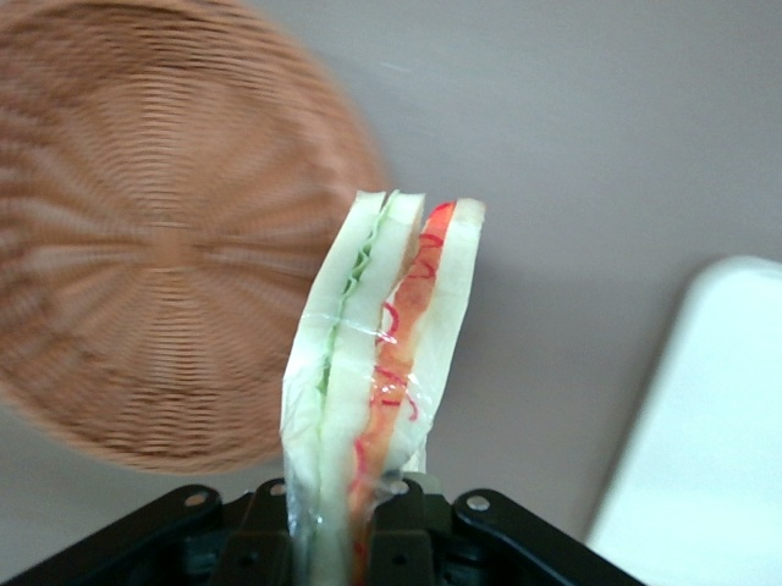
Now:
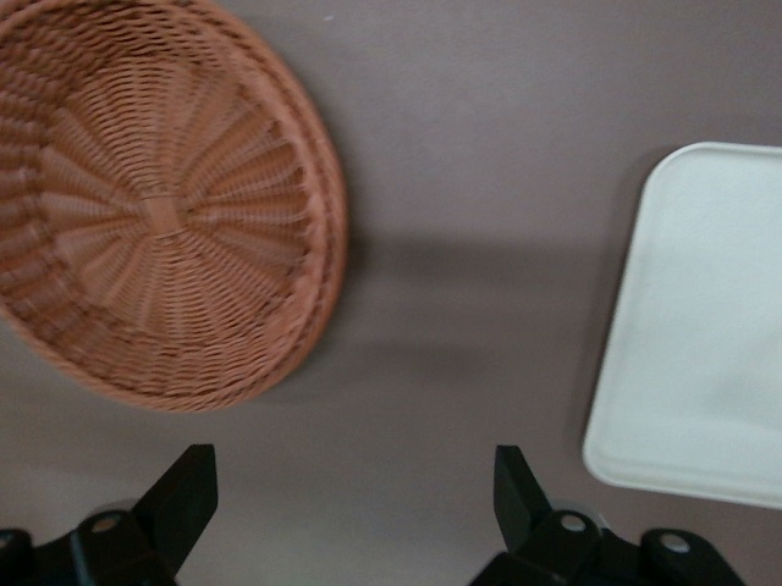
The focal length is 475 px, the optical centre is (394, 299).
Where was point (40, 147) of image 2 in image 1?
[37, 147]
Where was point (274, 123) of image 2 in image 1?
[313, 167]
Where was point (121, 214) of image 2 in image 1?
[120, 238]
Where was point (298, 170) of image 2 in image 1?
[330, 220]
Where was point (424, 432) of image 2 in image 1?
hidden
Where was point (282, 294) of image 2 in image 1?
hidden
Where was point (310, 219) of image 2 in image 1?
hidden
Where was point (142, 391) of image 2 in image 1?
[110, 443]
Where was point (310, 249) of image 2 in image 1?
hidden
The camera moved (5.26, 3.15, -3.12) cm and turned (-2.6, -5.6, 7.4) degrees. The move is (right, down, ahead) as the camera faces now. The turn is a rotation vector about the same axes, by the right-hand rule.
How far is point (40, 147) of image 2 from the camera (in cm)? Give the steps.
In image 1: (37, 147)
Lens distortion: small
Corrected for the turn = (37, 147) rotated by (2.6, 5.6, -7.4) degrees = (84, 176)
Parallax in x = 84 − 40 = 44 px
Pixels from centre = 84 − 394 = -310 px
Depth = (focal length × move right − pixels from centre × move ahead) / parallax = (475 × 5.26 − (-310) × (-3.12)) / 44 = (2498.5 − 967.2) / 44 = 1531.3 / 44 = 34.8 cm
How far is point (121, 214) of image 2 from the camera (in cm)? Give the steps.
In image 1: (120, 238)
Lens distortion: small
Corrected for the turn = (120, 238) rotated by (2.6, 5.6, -7.4) degrees = (171, 251)
Parallax in x = 171 − 121 = 50 px
Pixels from centre = 171 − 394 = -223 px
Depth = (focal length × move right − pixels from centre × move ahead) / parallax = (475 × 5.26 − (-223) × (-3.12)) / 50 = (2498.5 − 695.76) / 50 = 1802.74 / 50 = 36.1 cm
